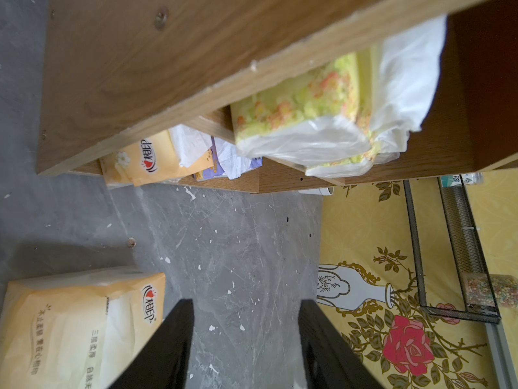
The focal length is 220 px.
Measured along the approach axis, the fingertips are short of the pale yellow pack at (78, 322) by 30 millimetres.
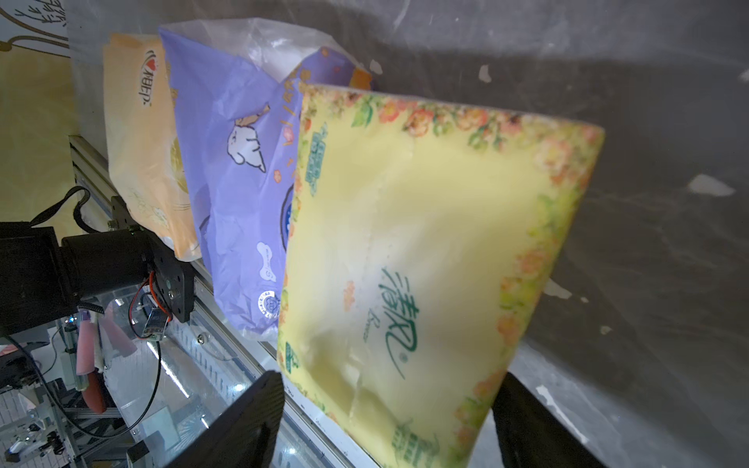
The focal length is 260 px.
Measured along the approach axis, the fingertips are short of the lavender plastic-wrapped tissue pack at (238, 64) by 71 millimetres.
